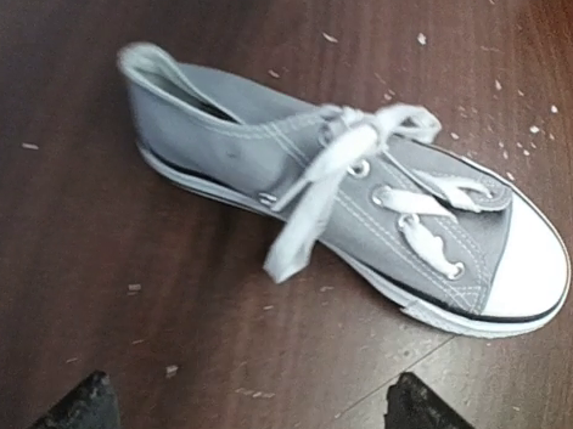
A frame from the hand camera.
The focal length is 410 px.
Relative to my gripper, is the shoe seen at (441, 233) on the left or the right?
right
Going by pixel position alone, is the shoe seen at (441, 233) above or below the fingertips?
above
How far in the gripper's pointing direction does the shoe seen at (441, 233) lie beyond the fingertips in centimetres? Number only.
7.8
